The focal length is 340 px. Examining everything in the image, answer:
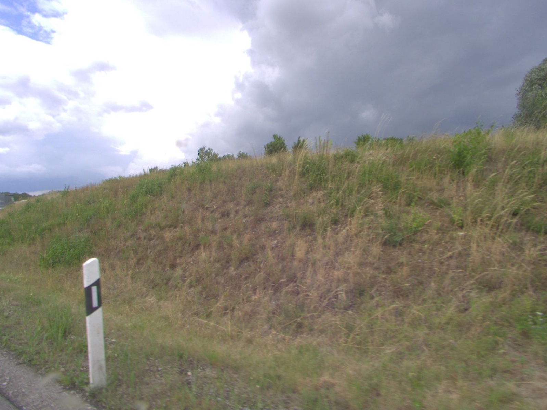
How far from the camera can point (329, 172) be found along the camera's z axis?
867cm

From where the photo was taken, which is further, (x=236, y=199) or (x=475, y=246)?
(x=236, y=199)

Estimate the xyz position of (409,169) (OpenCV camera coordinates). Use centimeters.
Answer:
(306, -77, 771)

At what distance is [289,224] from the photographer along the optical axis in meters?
7.49

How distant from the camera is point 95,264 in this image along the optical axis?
889 cm

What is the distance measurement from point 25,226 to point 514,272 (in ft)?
59.8

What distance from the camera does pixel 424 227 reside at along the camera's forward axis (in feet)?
20.0

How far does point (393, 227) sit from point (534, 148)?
3.68 meters

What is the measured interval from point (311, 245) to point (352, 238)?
2.60 ft

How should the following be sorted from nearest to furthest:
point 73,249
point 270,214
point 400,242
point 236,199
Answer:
1. point 400,242
2. point 270,214
3. point 236,199
4. point 73,249

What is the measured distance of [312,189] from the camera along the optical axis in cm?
836

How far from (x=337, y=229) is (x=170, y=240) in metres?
4.41

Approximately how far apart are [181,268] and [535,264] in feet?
20.8

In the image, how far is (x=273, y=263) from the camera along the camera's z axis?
20.8ft

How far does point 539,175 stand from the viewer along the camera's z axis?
6.10 meters

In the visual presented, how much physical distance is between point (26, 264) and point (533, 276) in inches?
520

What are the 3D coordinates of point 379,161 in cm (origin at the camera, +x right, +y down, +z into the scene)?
(249, -98, 795)

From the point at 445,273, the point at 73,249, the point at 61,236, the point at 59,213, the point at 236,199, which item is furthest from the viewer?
the point at 59,213

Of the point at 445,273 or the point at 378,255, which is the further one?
the point at 378,255

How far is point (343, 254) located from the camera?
620cm

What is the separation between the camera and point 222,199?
9.56 meters

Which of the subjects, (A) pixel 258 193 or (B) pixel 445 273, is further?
(A) pixel 258 193

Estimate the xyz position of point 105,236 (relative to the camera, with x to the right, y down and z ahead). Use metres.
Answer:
(-5.46, 0.98, 10.71)
